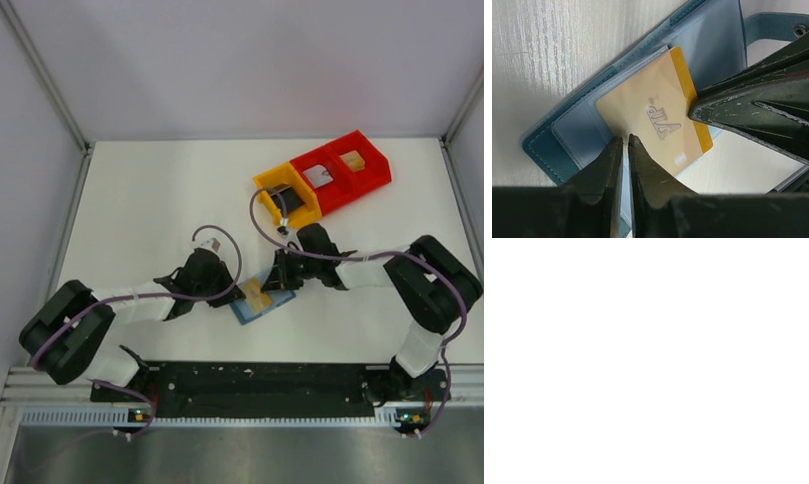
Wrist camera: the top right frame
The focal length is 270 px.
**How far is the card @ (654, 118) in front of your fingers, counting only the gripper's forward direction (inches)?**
0.5 inches

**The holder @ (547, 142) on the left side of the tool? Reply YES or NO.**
YES

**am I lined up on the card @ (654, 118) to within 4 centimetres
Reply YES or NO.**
YES

